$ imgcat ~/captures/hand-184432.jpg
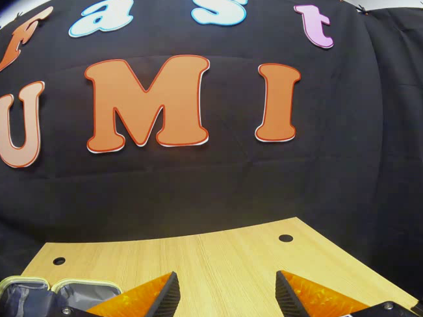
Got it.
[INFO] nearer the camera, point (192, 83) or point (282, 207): point (192, 83)
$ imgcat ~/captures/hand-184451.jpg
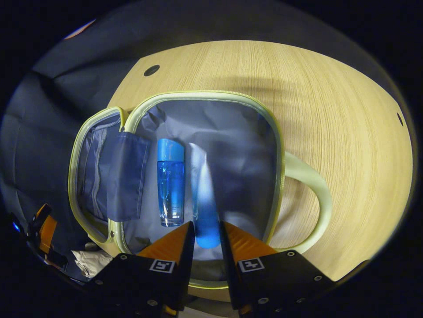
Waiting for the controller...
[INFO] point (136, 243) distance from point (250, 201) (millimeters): 213
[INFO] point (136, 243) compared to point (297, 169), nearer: point (297, 169)
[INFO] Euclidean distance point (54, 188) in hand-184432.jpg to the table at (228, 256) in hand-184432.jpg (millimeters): 634
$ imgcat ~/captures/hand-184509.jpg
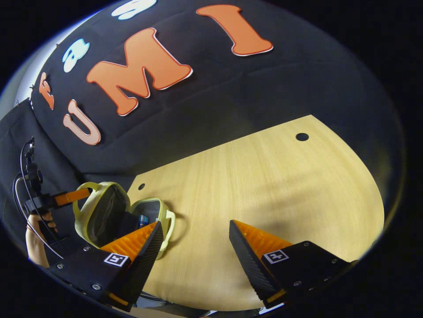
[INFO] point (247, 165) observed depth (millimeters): 511
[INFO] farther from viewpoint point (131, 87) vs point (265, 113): point (265, 113)
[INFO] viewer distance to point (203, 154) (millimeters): 692
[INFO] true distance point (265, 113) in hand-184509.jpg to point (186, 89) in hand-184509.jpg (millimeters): 335
